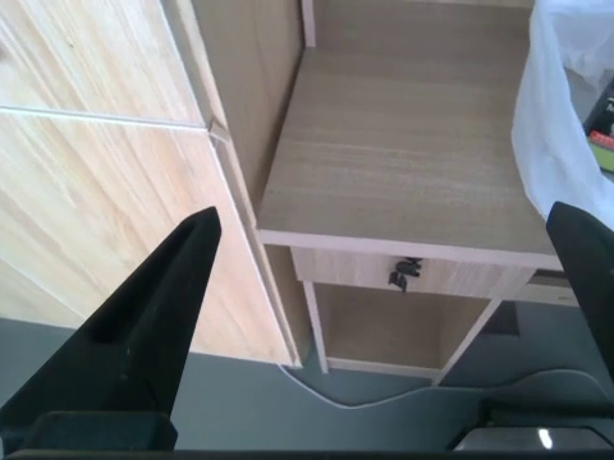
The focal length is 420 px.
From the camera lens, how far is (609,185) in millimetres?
336

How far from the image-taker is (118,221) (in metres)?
0.564

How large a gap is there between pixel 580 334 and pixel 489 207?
869 millimetres

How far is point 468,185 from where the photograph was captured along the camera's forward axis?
1.553 feet

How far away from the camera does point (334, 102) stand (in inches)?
22.19

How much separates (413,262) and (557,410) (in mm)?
814

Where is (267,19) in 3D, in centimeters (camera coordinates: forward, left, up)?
(47.6, 4.3, 23.3)

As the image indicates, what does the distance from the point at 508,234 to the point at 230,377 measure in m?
0.867

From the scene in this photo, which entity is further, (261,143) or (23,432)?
(261,143)

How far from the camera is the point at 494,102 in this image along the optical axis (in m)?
0.551

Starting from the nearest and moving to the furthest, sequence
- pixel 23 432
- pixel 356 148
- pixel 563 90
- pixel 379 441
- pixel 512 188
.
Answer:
pixel 23 432 < pixel 563 90 < pixel 512 188 < pixel 356 148 < pixel 379 441

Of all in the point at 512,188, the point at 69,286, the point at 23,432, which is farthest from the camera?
the point at 69,286

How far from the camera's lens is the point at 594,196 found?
35.0cm

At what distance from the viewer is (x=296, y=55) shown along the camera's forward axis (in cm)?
60.9

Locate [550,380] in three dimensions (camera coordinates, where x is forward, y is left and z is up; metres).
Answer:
(1.012, -0.618, -0.382)

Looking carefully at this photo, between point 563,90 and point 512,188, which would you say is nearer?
point 563,90

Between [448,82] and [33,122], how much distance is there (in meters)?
0.493

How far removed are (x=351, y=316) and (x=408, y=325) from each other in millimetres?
141

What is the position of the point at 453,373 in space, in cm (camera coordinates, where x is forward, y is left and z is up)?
(104.6, -37.5, -37.0)

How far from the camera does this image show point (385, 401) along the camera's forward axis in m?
1.027

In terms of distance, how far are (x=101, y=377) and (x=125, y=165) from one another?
42.1cm

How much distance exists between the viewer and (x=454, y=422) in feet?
3.238

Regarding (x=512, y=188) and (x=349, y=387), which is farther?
(x=349, y=387)
